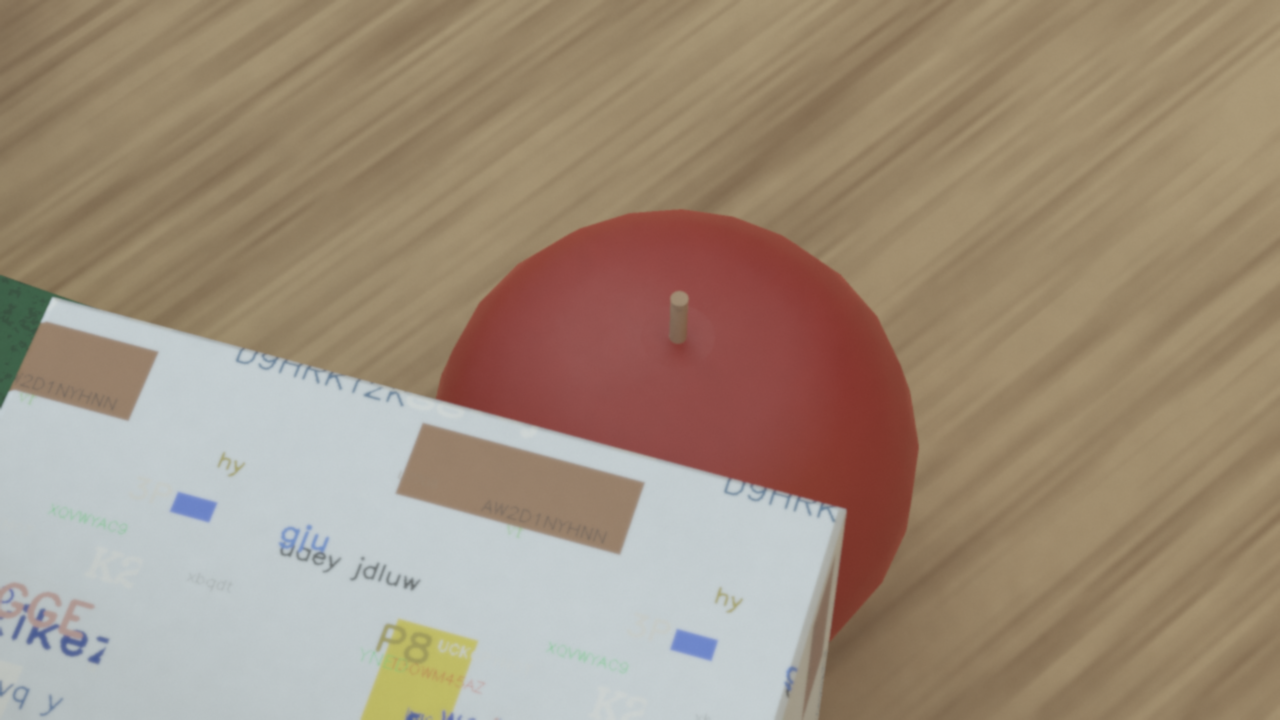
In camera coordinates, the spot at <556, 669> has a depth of 14.5 inches.
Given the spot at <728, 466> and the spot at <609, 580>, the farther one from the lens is the spot at <728, 466>.
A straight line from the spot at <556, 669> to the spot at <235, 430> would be 1.9 inches long.
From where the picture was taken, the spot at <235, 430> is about 15.0 inches away.
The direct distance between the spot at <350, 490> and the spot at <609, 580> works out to 1.2 inches.
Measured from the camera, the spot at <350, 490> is 14.9 inches away.
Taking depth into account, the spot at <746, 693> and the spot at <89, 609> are 2.9 inches apart.
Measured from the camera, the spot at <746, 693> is 14.4 inches away.
